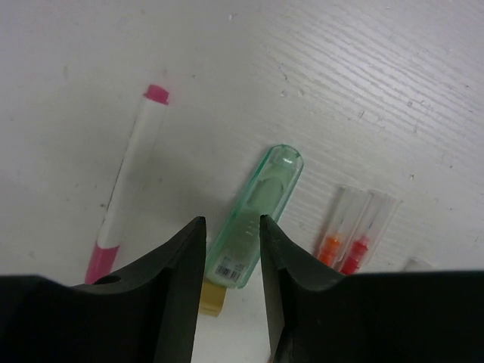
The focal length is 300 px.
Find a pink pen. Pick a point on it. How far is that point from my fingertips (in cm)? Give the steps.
Where the fingertips would meet: pixel (233, 222), depth ≈ 14.9 cm
Pink pen: pixel (153, 107), depth ≈ 14.9 cm
Forward = object depth - fingertip depth = 14.9 - 14.9 = 0.0 cm
Right of the fingertips ≈ -4.0 cm
Down from the fingertips ≈ -5.7 cm
Straight-line distance = √(forward² + right² + down²) = √(0.0² + (-4.0)² + (-5.7)²) = 7.0 cm
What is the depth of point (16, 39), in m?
0.15
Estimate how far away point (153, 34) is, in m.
0.15
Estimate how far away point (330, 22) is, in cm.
14.5
